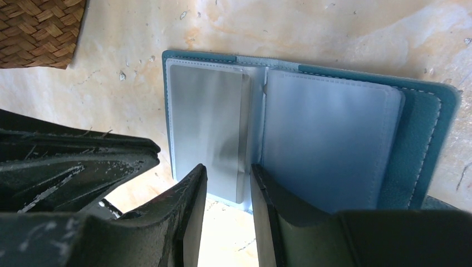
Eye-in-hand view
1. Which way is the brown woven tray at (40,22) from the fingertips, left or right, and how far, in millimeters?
146 millimeters left.
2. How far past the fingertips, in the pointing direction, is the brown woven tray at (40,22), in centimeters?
10.4 centimeters.
